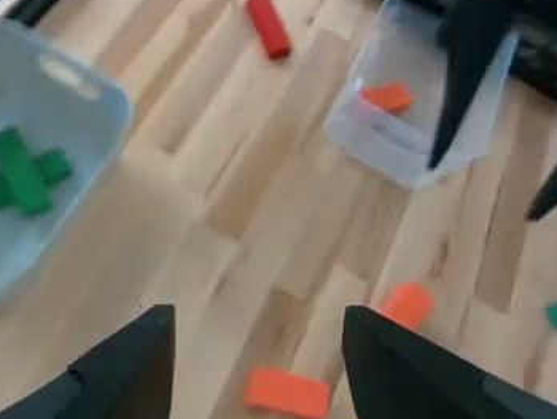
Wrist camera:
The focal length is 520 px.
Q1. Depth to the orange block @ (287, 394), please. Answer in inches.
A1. 15.6 in

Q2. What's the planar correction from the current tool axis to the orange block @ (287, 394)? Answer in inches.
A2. Right: 1.6 in, down: 7.4 in

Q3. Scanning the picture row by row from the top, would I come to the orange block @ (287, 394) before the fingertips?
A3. No

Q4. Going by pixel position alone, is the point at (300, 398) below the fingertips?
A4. Yes

